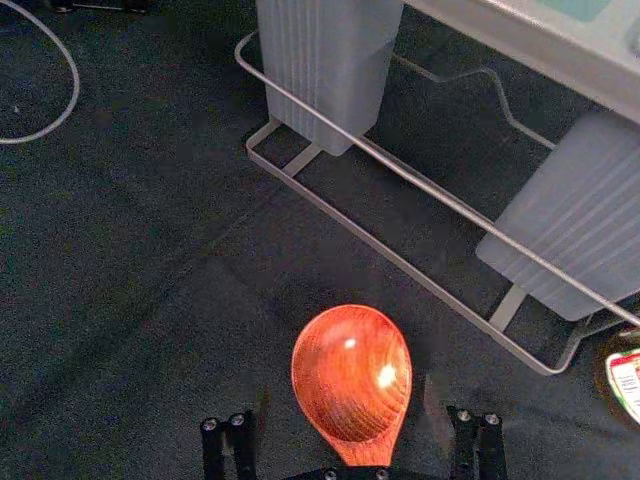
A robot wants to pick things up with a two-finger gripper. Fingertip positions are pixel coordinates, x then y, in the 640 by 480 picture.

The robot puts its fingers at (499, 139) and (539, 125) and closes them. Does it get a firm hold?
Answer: Yes

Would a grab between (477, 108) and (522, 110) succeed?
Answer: Yes

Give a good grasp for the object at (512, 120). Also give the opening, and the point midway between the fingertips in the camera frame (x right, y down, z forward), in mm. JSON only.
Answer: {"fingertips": [[488, 120], [521, 116]], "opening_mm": 28, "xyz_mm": [147, -97, 310]}

